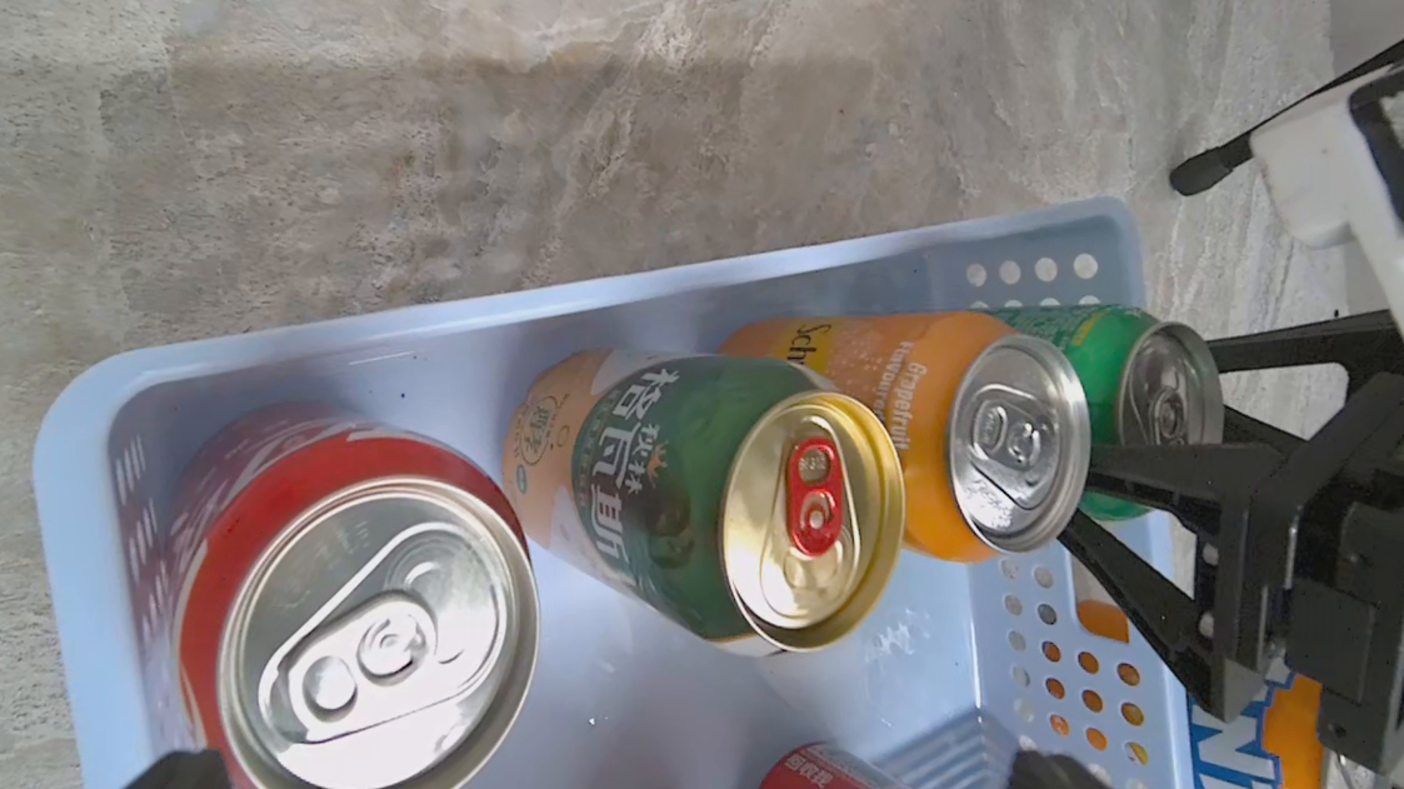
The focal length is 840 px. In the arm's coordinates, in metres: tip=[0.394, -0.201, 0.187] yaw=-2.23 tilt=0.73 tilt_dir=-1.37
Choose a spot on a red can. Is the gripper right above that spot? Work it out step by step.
Red can: pixel (343, 548)
Where the gripper would land: (452, 639)
Error right in the image ≈ -0.018 m
Error up in the image ≈ 0.017 m
Image right, in the arm's axes = (cos(yaw), sin(yaw)) = (cos(-2.23), sin(-2.23)) = (-0.612, -0.790)
Image up, in the arm's axes = (-sin(yaw), cos(yaw)) = (0.790, -0.612)
Move = error right × image right + error up × image up = -0.018 × (-0.612, -0.790) + 0.017 × (0.790, -0.612) = (0.024, 0.004) m
Target = tip + move = (0.394, -0.201) + (0.024, 0.004) = (0.418, -0.197) m
Distance to move = √(0.024² + 0.004²) = 0.024 m
Lined up (within 0.02 m)? 0.024 ≥ 0.02, so no
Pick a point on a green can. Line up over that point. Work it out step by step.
Green can: pixel (1143, 360)
Where the gripper would land: (452, 639)
Error right in the image ≈ 0.205 m
Error up in the image ≈ 0.045 m
Image right, in the arm's axes = (cos(yaw), sin(yaw)) = (cos(-2.23), sin(-2.23)) = (-0.612, -0.790)
Image up, in the arm's axes = (-sin(yaw), cos(yaw)) = (0.790, -0.612)
Move = error right × image right + error up × image up = 0.205 × (-0.612, -0.790) + 0.045 × (0.790, -0.612) = (-0.090, -0.189) m
Target = tip + move = (0.394, -0.201) + (-0.090, -0.189) = (0.304, -0.390) m
Distance to move = √((-0.090)² + (-0.189)²) = 0.209 m
Lined up before the move (within 0.02 m)? 0.209 ≥ 0.02, so no
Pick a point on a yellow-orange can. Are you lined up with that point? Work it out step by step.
Yellow-orange can: pixel (975, 391)
Where the gripper would land: (452, 639)
Error right in the image ≈ 0.134 m
Error up in the image ≈ 0.037 m
Image right, in the arm's axes = (cos(yaw), sin(yaw)) = (cos(-2.23), sin(-2.23)) = (-0.612, -0.790)
Image up, in the arm's axes = (-sin(yaw), cos(yaw)) = (0.790, -0.612)
Move = error right × image right + error up × image up = 0.134 × (-0.612, -0.790) + 0.037 × (0.790, -0.612) = (-0.053, -0.129) m
Target = tip + move = (0.394, -0.201) + (-0.053, -0.129) = (0.341, -0.330) m
Distance to move = √((-0.053)² + (-0.129)²) = 0.139 m
Lined up (within 0.02 m)? 0.139 ≥ 0.02, so no
